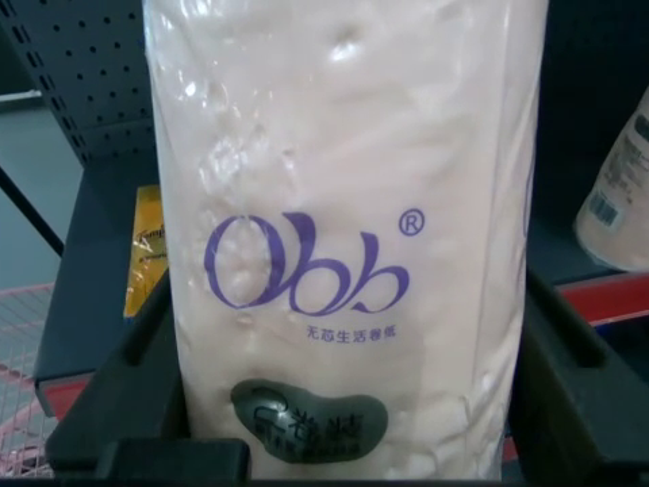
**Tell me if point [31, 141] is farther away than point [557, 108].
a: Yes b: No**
a

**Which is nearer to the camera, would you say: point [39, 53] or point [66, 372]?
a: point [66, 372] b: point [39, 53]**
a

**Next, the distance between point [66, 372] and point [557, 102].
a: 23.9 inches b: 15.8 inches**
a

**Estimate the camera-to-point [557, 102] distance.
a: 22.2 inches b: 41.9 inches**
a

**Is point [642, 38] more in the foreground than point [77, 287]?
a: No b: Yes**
a

